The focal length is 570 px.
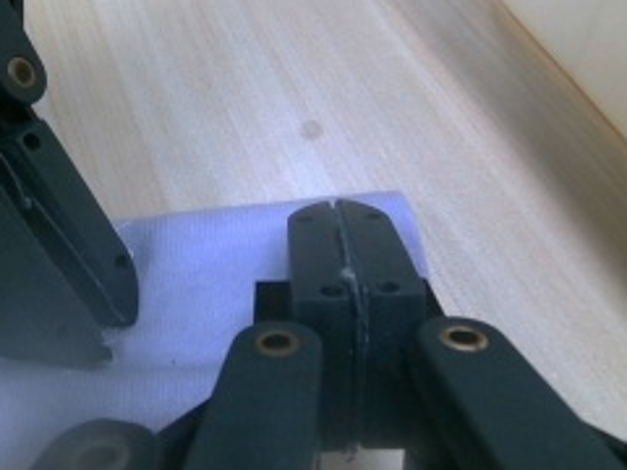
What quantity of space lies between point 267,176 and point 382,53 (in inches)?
2.09

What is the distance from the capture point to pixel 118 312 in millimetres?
89

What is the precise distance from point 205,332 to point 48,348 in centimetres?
2.5

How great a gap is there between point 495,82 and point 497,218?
44mm

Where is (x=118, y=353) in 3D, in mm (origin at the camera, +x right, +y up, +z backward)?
(-31, -19, -90)

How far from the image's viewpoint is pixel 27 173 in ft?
0.30

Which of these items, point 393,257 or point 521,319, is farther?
point 521,319

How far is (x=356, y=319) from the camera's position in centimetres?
7.2

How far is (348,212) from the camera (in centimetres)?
9.1

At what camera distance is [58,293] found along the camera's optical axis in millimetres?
85

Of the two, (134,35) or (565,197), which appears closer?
(565,197)

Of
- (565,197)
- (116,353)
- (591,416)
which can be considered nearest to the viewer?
(116,353)

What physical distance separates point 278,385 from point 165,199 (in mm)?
93

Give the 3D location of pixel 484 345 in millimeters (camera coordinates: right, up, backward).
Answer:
(20, -13, -68)

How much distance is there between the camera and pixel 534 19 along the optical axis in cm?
15.8

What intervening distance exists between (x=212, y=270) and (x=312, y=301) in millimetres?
32

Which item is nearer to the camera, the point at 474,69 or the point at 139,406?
the point at 139,406

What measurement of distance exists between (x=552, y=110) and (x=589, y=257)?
1.70 inches

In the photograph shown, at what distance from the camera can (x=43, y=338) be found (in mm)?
80

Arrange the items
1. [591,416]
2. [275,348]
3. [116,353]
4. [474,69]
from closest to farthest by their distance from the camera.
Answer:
[275,348], [116,353], [591,416], [474,69]

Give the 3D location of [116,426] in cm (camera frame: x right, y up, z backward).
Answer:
(-2.0, -2.0, -5.7)

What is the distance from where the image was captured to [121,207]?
0.14 m

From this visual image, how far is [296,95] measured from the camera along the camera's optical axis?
15.9cm
